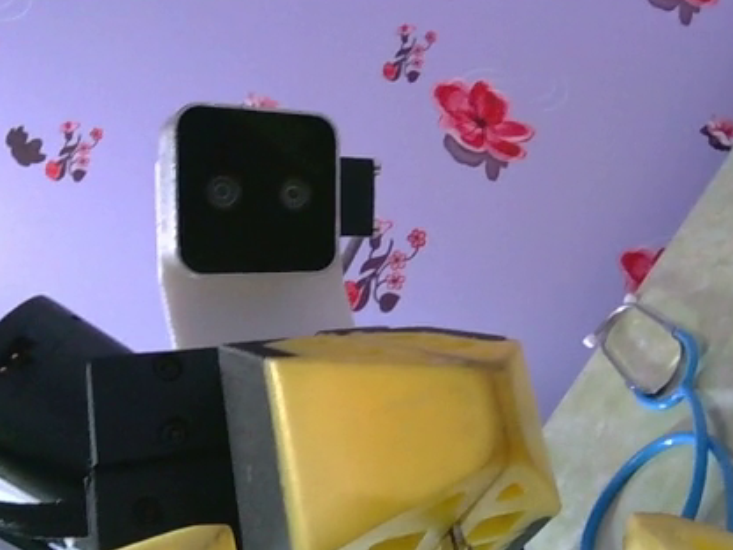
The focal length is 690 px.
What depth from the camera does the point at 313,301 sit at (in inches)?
7.15

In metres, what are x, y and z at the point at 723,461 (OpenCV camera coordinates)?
(0.220, 0.115, 0.403)

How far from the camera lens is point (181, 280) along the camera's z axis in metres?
0.171

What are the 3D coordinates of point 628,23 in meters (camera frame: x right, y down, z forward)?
(0.285, -0.274, 0.727)

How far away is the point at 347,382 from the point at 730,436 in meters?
0.408

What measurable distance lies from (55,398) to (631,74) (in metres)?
0.694

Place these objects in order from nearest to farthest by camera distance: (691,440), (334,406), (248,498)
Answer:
(334,406), (248,498), (691,440)

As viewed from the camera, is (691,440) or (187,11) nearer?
(691,440)

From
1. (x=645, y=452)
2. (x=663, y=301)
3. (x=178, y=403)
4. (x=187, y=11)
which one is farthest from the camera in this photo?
(x=187, y=11)

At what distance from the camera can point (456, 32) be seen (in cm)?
71.8

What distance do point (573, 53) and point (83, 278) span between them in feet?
1.859

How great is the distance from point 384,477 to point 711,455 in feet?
1.326

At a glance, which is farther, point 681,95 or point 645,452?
point 681,95

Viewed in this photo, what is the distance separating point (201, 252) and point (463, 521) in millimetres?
94

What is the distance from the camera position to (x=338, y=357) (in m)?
0.109

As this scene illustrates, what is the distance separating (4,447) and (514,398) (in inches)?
6.83

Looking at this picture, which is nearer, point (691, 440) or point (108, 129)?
point (691, 440)

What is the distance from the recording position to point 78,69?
0.704m

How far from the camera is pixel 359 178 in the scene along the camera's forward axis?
19.3 centimetres

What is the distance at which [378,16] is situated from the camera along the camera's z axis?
713 millimetres

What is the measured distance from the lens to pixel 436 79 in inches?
28.37

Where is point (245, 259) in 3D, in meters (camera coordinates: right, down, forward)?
(-0.030, -0.004, 0.174)

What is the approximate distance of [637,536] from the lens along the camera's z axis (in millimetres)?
81
